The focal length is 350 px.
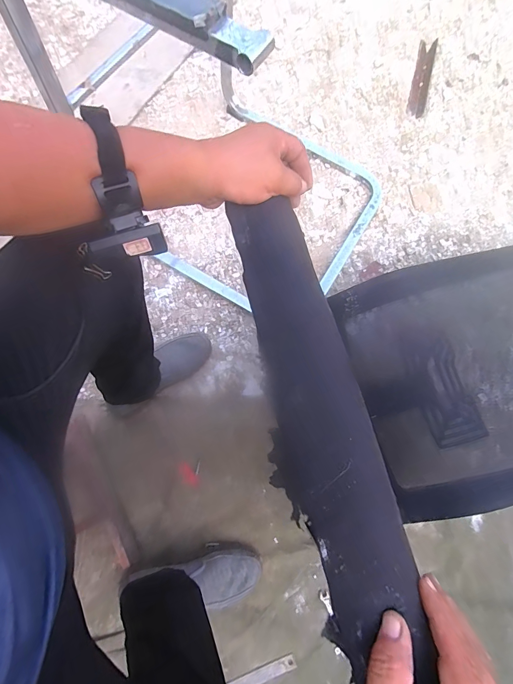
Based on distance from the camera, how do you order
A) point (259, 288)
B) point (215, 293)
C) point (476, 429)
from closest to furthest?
point (259, 288), point (476, 429), point (215, 293)

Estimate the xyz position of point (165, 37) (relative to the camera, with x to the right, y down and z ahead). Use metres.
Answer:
(-0.270, -0.903, 1.026)

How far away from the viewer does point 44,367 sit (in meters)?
0.378

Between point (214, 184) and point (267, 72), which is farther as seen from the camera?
point (267, 72)

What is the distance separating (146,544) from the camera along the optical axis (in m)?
0.676

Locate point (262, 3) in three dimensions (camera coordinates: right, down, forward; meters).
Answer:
(0.020, -1.115, 1.139)

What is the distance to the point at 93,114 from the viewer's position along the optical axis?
27.6cm

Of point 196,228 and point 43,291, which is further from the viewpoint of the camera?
point 196,228

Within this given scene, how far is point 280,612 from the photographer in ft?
2.176

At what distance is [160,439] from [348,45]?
52.63 inches

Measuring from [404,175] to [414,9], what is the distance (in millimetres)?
699

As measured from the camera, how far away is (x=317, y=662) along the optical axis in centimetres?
62.8

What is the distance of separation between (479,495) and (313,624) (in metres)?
0.391

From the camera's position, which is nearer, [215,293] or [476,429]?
[476,429]

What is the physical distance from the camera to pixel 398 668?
8.39 inches

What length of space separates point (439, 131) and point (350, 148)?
11.08 inches

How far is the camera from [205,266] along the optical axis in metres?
0.894

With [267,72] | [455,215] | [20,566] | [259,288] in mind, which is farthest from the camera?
[267,72]

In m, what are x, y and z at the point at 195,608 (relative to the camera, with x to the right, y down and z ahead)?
(-0.091, 0.401, 0.521)

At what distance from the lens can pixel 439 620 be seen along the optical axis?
234mm

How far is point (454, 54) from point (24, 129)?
1.422 m

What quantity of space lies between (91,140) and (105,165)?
0.019 meters

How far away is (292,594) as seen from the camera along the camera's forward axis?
2.206ft
